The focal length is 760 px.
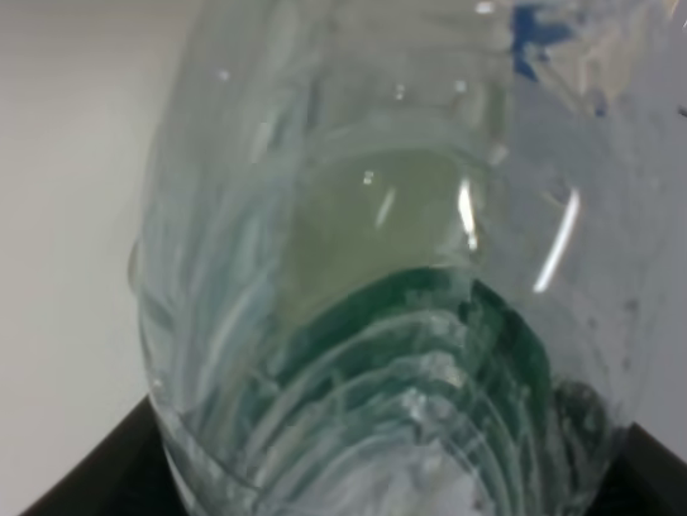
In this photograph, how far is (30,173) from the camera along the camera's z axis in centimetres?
19.1

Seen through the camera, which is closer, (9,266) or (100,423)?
(9,266)

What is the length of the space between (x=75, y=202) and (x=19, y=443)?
73 millimetres

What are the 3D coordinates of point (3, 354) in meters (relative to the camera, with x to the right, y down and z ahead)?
(-0.092, 0.026, 0.207)

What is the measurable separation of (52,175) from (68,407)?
0.08 metres

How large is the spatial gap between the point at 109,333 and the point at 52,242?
41 millimetres

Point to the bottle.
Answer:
(373, 277)

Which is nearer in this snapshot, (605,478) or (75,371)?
(605,478)

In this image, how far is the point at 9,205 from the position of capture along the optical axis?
0.625ft

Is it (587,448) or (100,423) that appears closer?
(587,448)

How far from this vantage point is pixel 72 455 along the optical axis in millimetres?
239

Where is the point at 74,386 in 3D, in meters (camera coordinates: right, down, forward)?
(-0.081, 0.039, 0.231)

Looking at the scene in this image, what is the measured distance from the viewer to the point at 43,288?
0.21 meters

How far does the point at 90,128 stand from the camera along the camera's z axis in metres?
0.20

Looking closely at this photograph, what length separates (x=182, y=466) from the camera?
110 mm

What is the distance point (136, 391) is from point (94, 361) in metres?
0.02

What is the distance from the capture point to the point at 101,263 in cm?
22.5

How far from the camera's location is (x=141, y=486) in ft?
0.30
